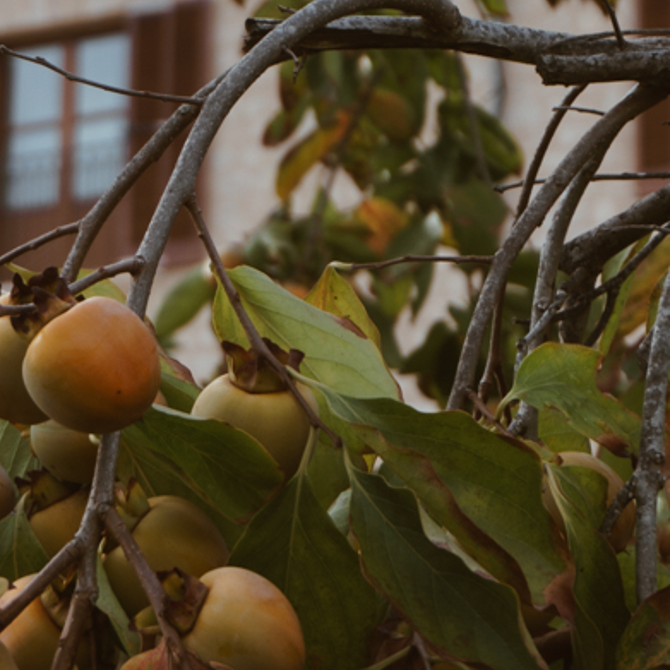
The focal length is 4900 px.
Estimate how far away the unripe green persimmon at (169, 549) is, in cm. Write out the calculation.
Endpoints: (108, 578), (210, 518)
True span ~ 5.7 cm
Apparent span = sqrt((210 - 108)**2 + (578 - 518)**2) = 118 px
Depth = focal length * true span / apparent span = 4900 * 5.7 / 118 = 236.7 cm
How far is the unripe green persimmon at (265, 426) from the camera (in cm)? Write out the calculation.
Endpoints: (202, 389), (302, 455)
True span ~ 5.8 cm
Apparent span = sqrt((302 - 202)**2 + (455 - 389)**2) = 120 px
Depth = focal length * true span / apparent span = 4900 * 5.8 / 120 = 236.8 cm
